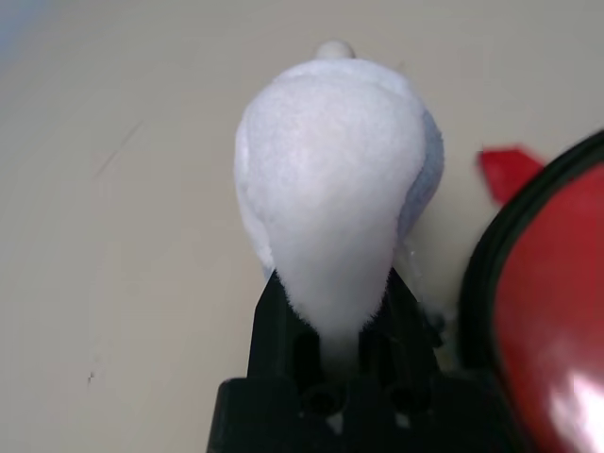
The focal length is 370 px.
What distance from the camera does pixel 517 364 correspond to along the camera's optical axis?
0.126m

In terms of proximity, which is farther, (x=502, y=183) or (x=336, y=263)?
(x=502, y=183)

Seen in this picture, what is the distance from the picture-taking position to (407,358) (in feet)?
0.239

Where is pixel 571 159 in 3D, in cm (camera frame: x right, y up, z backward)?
(11.2, 2.9, -15.4)

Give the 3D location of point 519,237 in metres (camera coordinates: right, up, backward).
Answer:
(0.085, -0.003, -0.145)

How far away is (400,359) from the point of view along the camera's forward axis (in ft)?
0.240

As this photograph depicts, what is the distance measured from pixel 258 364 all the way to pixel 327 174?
0.040 m

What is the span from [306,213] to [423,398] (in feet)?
0.123

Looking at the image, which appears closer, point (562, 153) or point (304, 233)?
point (304, 233)

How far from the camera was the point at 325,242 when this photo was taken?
6.8 cm

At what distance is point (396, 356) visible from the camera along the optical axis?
0.243 feet

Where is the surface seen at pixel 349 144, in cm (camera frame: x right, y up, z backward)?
(0.8, 1.5, -6.6)

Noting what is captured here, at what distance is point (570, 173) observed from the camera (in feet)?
0.493

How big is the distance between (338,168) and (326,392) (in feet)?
0.127

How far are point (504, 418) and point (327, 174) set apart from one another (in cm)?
4.8

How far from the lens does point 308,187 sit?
0.066 metres

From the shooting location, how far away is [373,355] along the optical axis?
0.260ft

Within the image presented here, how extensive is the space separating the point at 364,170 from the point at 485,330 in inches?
3.97

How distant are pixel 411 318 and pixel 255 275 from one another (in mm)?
122

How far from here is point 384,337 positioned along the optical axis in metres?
0.078

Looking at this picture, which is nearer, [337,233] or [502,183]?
[337,233]
